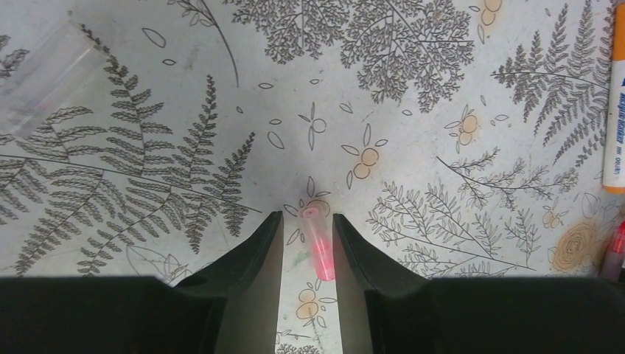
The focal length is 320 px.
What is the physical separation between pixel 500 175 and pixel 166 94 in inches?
7.30

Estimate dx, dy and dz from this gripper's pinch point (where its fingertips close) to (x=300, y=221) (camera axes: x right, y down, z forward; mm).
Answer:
(-5, 2, 8)

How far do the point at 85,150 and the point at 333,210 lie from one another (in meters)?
0.109

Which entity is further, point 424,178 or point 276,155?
point 424,178

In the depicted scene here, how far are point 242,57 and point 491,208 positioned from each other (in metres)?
0.169

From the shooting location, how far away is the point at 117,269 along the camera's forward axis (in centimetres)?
13.7

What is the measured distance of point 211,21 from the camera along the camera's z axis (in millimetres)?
118

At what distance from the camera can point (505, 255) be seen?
8.45 inches

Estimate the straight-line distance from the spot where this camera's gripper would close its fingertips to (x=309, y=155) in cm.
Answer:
3.0

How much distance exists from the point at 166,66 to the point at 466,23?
0.137m

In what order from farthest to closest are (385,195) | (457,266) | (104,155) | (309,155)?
(457,266)
(385,195)
(309,155)
(104,155)

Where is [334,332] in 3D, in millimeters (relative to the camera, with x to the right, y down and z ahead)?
(12, 90, 188)

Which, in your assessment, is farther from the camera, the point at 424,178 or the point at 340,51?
the point at 424,178

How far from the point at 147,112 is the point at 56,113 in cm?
3.0

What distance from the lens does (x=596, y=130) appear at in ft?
0.668

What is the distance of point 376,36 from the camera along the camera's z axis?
140 mm

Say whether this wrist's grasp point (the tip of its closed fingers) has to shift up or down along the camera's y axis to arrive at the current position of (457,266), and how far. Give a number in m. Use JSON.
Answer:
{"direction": "down", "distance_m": 0.037}

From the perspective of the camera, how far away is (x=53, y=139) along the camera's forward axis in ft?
0.376

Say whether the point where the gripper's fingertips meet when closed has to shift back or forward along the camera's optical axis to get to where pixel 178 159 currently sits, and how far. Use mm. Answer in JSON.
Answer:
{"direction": "back", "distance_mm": 19}

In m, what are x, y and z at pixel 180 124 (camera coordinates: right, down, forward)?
(-0.053, -0.022, 0.126)

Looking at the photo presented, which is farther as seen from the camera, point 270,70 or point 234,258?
point 270,70

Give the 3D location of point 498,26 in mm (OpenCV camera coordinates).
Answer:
(92, -77, 157)

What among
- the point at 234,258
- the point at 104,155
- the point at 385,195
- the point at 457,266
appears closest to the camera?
the point at 234,258

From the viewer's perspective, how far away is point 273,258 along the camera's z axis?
0.106 m

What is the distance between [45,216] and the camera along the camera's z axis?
0.400 feet

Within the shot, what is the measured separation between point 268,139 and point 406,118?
0.228 feet

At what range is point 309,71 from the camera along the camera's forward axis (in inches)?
5.34
